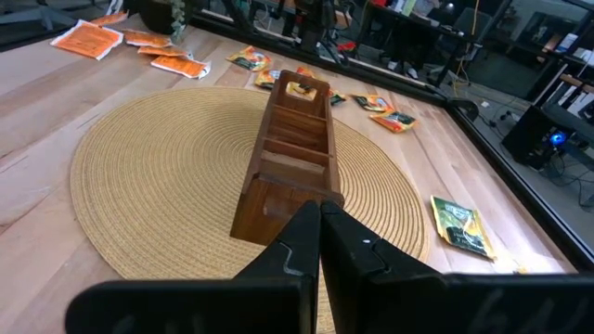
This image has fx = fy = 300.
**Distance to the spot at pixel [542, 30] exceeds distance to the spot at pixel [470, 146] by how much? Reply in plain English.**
From the camera, the spot at pixel [542, 30] is more distant than the spot at pixel [470, 146] by 3.36 m.

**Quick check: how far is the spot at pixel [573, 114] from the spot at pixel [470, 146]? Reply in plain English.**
Measured point to point, the spot at pixel [573, 114] and the spot at pixel [470, 146] are 3.63 m apart.

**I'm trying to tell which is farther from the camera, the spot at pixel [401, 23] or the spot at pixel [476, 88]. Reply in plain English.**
Of the two, the spot at pixel [401, 23] and the spot at pixel [476, 88], the farther is the spot at pixel [476, 88].

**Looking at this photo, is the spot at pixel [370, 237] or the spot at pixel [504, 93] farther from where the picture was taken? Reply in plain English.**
Comparing the spot at pixel [504, 93] and the spot at pixel [370, 237], the more distant object is the spot at pixel [504, 93].

